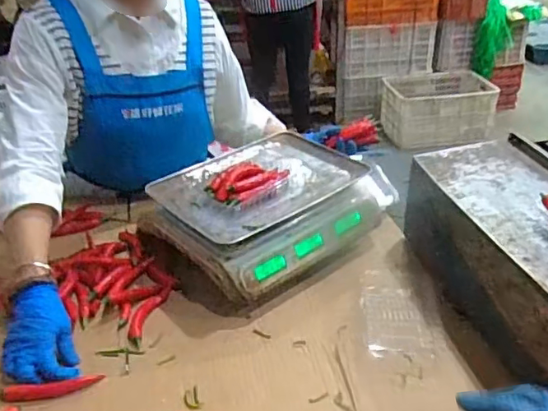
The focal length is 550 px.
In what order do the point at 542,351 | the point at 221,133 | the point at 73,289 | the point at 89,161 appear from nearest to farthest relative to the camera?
the point at 542,351 < the point at 73,289 < the point at 89,161 < the point at 221,133

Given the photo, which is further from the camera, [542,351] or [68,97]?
[68,97]

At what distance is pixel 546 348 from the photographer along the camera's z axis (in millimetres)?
630

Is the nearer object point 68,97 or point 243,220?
point 243,220

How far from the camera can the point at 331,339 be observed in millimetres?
776

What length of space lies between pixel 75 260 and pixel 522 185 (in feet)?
2.372

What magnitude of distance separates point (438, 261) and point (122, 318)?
0.495m

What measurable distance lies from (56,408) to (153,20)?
0.663 m

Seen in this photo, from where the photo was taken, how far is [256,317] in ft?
2.744

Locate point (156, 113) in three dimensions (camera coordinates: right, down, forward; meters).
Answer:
(-0.218, -0.172, 1.014)

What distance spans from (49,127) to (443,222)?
64.5 centimetres

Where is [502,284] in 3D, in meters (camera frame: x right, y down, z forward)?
(0.287, 0.100, 0.685)

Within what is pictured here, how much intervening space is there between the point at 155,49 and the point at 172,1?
0.318 feet

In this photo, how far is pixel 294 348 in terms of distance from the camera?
769 mm

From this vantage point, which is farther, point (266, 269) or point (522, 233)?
point (266, 269)

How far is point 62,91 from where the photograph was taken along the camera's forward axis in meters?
0.906

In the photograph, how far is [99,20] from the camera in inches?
36.48

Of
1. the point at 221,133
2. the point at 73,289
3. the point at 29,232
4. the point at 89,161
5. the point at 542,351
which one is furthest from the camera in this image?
the point at 221,133

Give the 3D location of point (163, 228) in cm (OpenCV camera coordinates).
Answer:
(-18.5, 3.8, 91.3)

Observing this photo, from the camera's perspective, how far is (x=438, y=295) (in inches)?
32.78

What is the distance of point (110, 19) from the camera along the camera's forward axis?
93.6 centimetres

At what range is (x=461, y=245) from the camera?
0.796 m

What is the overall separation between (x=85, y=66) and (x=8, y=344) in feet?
1.544
